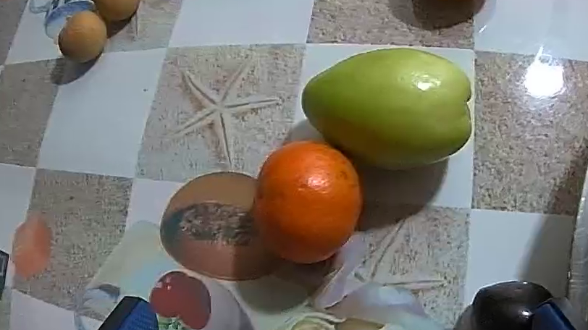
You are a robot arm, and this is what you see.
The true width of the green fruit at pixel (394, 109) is 3.6 cm.
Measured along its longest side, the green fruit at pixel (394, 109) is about 5.2 cm.
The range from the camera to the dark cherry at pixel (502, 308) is 11.8 cm.
